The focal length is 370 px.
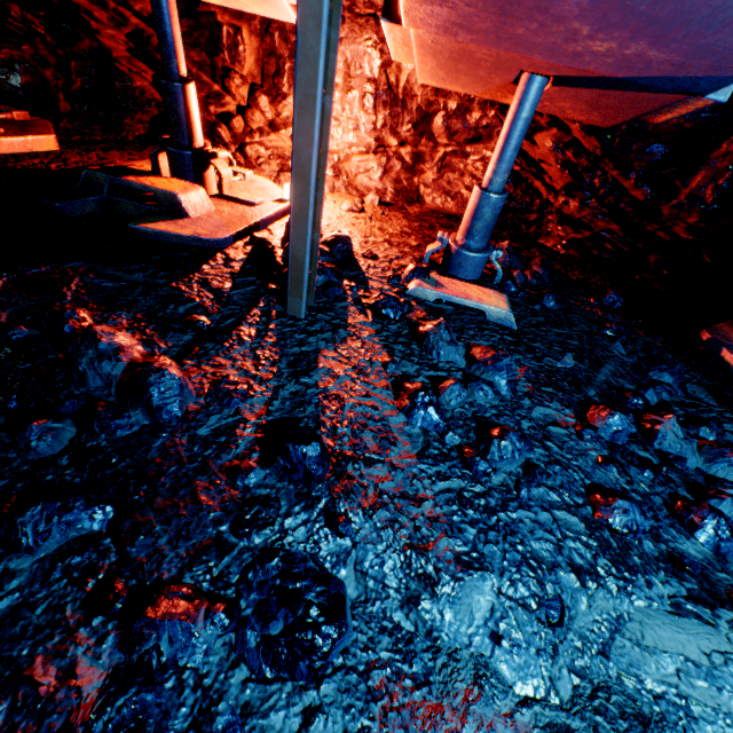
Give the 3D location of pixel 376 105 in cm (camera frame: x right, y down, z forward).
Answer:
(12, -313, 440)

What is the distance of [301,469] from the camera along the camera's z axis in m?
1.37

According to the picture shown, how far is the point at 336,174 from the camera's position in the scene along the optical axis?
486 centimetres

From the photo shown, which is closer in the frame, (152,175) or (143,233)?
(143,233)

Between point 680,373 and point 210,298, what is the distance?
133 inches

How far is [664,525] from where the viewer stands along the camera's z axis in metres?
1.71

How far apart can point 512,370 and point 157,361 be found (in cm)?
185

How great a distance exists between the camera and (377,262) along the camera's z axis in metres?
3.07

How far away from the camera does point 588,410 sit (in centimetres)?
219

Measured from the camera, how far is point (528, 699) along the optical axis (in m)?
1.11

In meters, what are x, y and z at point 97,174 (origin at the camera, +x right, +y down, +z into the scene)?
(-2.02, -1.44, 2.75)

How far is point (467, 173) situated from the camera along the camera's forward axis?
482 cm

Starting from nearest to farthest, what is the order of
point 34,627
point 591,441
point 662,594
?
point 34,627, point 662,594, point 591,441

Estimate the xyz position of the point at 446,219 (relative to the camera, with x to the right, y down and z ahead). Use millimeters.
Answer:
(1049, -1939, 4828)

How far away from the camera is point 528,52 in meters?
1.98

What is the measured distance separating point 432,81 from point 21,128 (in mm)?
4292

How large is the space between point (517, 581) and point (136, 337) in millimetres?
2059

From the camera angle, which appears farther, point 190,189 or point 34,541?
point 190,189

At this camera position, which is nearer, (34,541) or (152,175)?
(34,541)

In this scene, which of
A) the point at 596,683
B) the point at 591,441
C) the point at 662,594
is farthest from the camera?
the point at 591,441

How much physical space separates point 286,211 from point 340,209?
810 millimetres

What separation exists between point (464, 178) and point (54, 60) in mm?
5913

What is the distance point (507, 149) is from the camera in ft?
8.40
